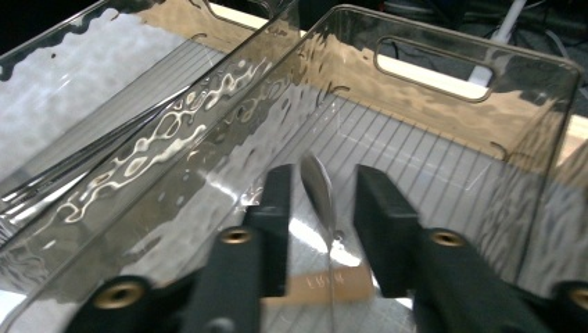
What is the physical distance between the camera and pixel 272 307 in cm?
17.5

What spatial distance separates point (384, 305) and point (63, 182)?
0.258 metres

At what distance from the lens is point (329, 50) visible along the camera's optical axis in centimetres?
23.7

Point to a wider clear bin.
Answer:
[477,71]

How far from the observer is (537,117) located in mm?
187

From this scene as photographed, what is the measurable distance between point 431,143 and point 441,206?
0.053m

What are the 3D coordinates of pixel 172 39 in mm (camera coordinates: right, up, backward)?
(-131, 137, -324)

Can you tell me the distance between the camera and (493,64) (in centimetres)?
18.5

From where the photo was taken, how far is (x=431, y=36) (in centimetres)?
19.5

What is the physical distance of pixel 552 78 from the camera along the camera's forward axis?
17.0 cm

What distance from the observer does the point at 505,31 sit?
121.5 centimetres

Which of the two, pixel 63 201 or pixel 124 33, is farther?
pixel 124 33

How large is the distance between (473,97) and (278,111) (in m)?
0.137

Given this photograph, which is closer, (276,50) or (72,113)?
(276,50)

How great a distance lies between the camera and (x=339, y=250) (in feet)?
0.625

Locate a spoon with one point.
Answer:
(316, 182)

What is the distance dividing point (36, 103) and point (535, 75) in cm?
36.3

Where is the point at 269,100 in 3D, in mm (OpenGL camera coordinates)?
(-16, 44, -201)

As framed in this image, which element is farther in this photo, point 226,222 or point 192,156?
point 226,222
